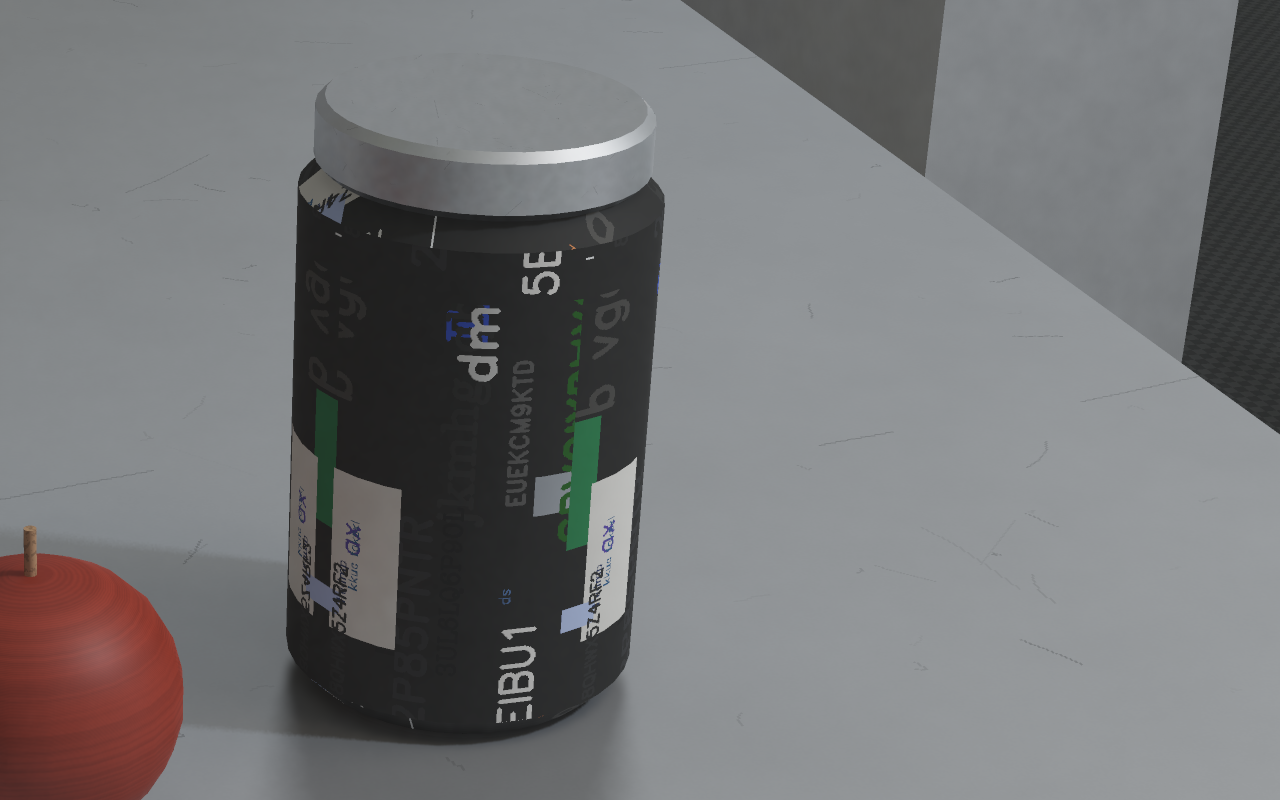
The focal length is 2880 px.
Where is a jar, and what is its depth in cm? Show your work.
Pixel: (471, 388)
Edge pixels: (447, 732), (490, 54)
Apparent size = √((490 - 447)² + (732 - 54)²) = 679 px
Actual size ≈ 15.1 cm
Depth = focal length · actual size / apparent size = 2880 · 15.1 / 679 = 64.0 cm
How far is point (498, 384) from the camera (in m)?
0.600
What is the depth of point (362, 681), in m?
0.632
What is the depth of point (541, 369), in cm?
60.1
